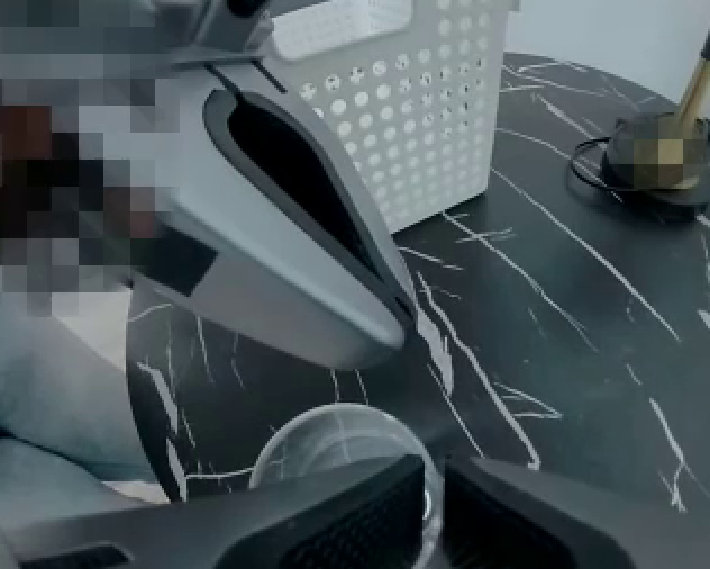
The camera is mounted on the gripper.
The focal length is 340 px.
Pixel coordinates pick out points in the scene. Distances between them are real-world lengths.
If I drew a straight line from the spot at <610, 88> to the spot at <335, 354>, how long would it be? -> 59.4 centimetres
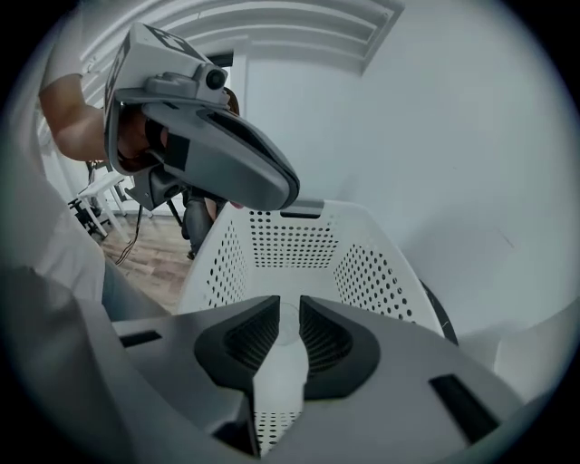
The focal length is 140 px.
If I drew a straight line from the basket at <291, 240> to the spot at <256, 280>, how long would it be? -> 13.7 centimetres
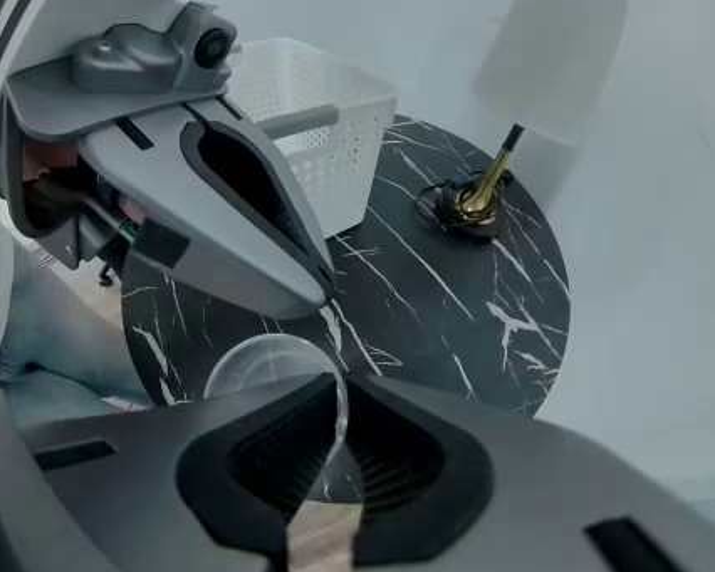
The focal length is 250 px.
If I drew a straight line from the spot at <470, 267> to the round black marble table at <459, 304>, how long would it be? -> 7.1 centimetres
